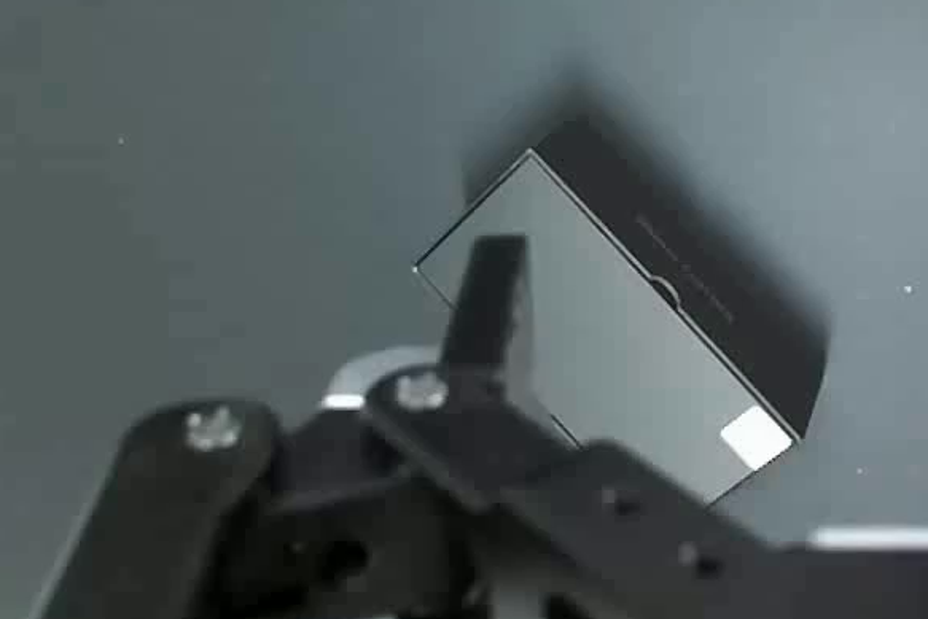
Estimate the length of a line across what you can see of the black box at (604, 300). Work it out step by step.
Real size: about 19.8 cm
Endpoints: (488, 189), (772, 459)
Apparent size = sqrt((772 - 488)^2 + (459 - 189)^2) = 392 px
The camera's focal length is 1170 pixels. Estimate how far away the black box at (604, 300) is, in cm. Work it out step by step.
Depth = focal length * real size / apparent size = 1170 * 19.8 / 392 = 59.1 cm
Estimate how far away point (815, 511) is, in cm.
67.6
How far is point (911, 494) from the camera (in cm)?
65.5
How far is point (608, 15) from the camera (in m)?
0.635
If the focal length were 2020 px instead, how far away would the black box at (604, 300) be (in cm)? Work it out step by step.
Depth = focal length * real size / apparent size = 2020 * 19.8 / 392 = 102.0 cm
